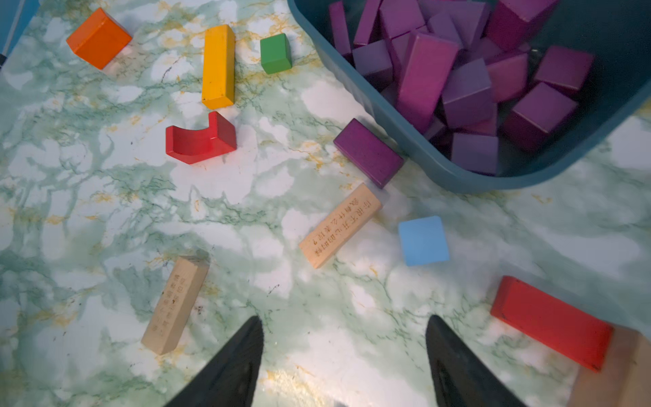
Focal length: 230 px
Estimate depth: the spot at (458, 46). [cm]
Approx. 14.9 centimeters
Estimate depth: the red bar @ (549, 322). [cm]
Approx. 15.1 centimeters
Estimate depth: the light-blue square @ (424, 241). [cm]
Approx. 16.1 centimeters
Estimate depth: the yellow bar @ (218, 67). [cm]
Approx. 24.5 centimeters
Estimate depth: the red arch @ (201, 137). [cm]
Approx. 23.2 centimeters
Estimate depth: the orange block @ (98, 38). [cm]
Approx. 28.0 centimeters
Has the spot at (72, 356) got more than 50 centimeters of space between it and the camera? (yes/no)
No
